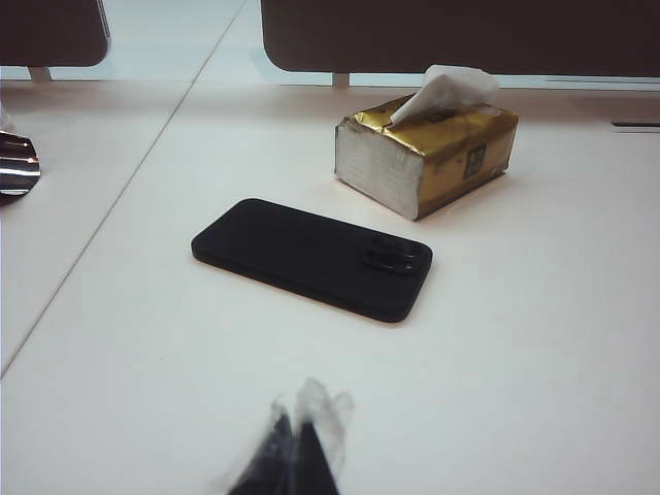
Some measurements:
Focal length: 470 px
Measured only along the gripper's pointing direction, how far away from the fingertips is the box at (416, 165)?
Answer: I'd say 27.4 cm.
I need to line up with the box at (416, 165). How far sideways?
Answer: Probably 6.5 cm to the right.
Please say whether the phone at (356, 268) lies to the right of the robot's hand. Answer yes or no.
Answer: Yes
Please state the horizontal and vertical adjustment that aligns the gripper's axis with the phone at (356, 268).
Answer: Go 1.9 cm to the right and 8.4 cm down.
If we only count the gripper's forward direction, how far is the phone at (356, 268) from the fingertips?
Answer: 20.2 cm from the fingertips.
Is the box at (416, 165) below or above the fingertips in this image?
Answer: The box at (416, 165) appears above the fingertips in the image.
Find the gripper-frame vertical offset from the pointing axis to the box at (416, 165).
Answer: The up/down offset of the box at (416, 165) from the tool axis, in the gripper's own frame, is 3.6 cm down.
